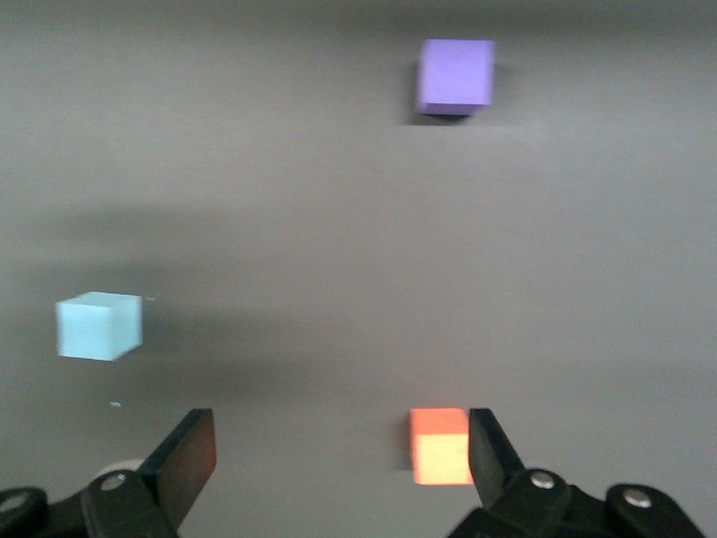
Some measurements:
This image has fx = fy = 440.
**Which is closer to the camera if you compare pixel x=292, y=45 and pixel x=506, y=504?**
Pixel x=506, y=504.

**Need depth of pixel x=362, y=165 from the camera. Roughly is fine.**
50 cm.

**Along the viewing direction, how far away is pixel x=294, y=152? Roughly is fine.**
50 cm.

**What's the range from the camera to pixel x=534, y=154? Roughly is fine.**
49 cm.

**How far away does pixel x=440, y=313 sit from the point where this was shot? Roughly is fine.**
52 cm.

